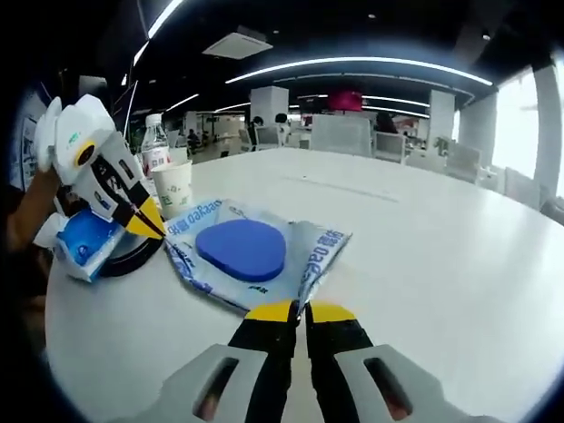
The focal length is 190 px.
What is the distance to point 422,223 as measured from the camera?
25.5 cm

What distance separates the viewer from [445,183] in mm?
518

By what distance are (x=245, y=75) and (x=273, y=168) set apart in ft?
15.293

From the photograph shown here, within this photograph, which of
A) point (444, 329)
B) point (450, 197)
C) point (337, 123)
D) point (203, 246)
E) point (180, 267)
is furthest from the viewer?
point (337, 123)

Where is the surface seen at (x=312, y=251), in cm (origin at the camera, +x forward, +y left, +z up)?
(16.4, -2.7, -3.5)

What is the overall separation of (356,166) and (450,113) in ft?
16.881

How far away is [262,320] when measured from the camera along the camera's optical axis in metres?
0.083

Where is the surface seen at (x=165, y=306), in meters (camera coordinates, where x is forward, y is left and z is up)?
(0.132, 0.104, -0.082)

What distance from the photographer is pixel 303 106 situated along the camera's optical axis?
11.626 feet

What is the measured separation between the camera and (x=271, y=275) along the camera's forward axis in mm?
156

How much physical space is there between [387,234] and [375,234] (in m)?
0.018

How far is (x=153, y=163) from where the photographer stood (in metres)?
0.285

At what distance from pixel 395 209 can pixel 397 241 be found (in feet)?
0.388

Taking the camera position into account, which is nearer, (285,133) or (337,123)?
(337,123)

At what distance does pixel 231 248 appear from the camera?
0.598 feet

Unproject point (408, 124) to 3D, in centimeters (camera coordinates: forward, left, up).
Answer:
(366.7, -306.4, 219.1)

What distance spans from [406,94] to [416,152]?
2.663m

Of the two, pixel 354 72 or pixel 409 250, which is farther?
pixel 354 72

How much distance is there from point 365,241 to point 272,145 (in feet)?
9.869

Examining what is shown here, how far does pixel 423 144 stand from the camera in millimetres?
3586

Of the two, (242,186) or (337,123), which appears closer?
(242,186)

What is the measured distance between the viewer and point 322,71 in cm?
365.4

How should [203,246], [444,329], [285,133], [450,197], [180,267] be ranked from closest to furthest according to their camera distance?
[444,329] → [180,267] → [203,246] → [450,197] → [285,133]
